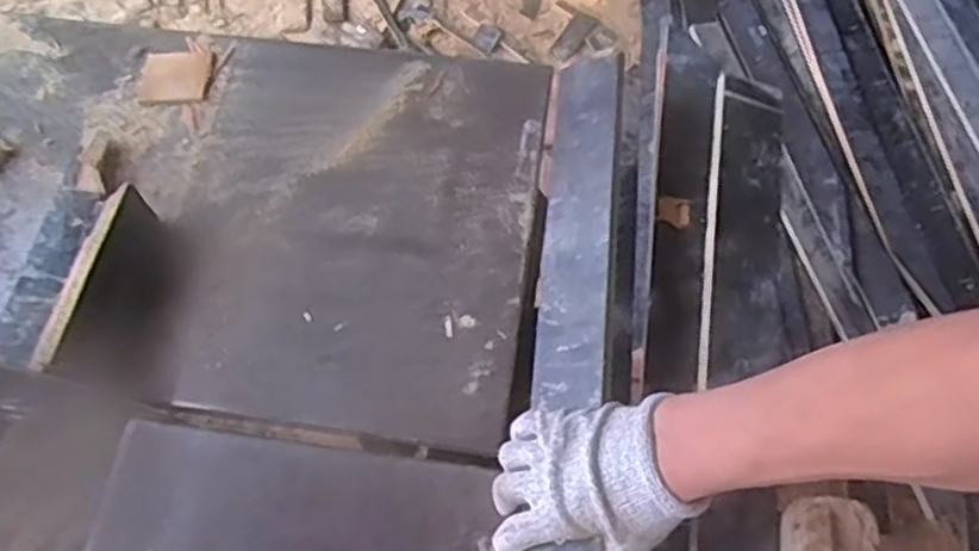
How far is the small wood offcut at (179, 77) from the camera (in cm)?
79.8
